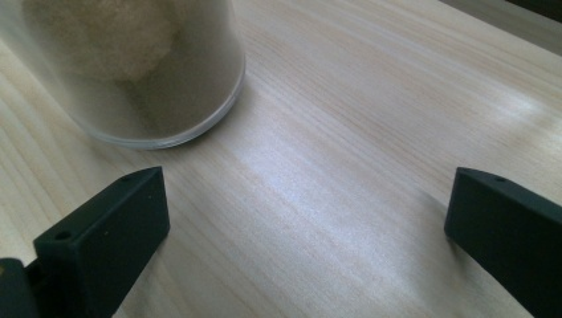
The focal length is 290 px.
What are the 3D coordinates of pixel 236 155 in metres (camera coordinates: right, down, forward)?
(-0.023, -0.002, 0.150)

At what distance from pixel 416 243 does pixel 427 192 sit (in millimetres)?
26

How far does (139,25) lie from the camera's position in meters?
0.097

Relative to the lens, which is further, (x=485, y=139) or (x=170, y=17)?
(x=485, y=139)

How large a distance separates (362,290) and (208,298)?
2.53 inches

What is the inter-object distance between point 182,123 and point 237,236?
2.38 inches

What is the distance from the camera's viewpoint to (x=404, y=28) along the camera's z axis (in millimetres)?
191

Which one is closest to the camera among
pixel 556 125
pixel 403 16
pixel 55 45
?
pixel 55 45

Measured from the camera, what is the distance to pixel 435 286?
0.120 meters

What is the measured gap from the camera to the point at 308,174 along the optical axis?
0.145 m

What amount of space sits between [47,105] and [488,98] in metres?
0.255

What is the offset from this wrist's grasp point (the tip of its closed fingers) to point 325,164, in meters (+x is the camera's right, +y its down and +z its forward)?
(0.014, -0.003, 0.034)

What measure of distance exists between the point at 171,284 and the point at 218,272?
2.0cm

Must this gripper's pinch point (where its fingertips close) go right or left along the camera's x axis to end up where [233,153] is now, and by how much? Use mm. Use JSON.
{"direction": "left", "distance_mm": 33}

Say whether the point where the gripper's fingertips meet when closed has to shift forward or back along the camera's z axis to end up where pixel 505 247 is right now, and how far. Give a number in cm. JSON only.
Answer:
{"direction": "back", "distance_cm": 3.6}

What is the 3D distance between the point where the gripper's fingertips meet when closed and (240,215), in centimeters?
4.1

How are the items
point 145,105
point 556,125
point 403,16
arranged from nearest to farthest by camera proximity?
point 145,105
point 556,125
point 403,16

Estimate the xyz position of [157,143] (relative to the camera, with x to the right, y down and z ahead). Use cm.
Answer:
(-6.2, -0.7, 14.3)

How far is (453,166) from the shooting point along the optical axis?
0.145 m

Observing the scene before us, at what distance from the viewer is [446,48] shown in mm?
182

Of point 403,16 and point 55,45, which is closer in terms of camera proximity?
point 55,45

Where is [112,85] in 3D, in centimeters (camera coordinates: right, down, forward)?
(-6.6, -2.9, 11.2)

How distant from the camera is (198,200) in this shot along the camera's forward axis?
139 millimetres

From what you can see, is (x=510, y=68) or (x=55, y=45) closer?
(x=55, y=45)

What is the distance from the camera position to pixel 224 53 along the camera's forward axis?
13.7 centimetres

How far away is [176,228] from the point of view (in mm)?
133

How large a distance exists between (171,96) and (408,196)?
11.9 cm
